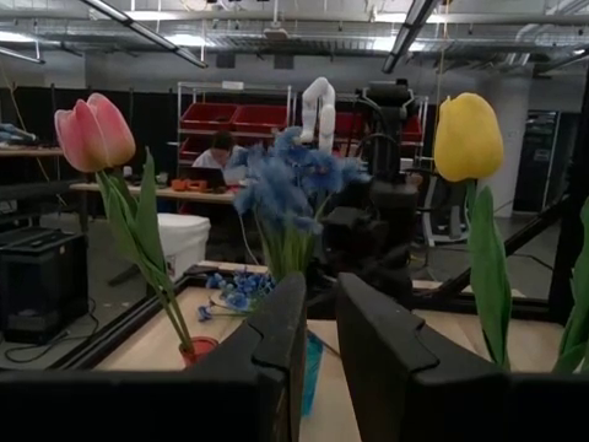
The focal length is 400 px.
Query: Does the spot at <428, 57> appear deeper in the image than the spot at <87, 222>?
Result: Yes
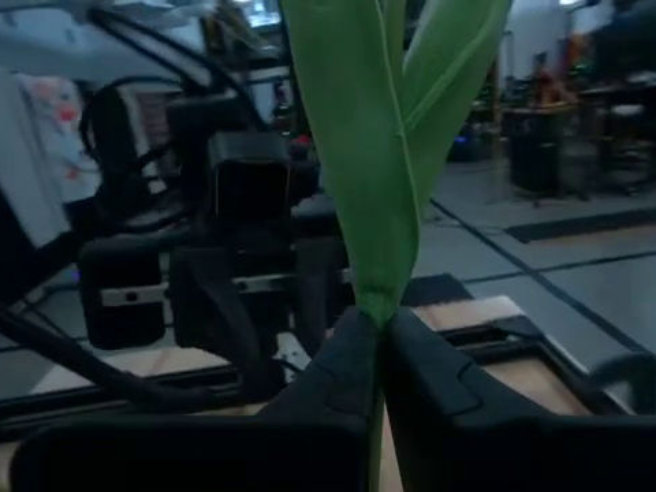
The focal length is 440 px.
Query: Does the spot at <565, 226> appear deeper in the image than the spot at <231, 226>?
Result: Yes
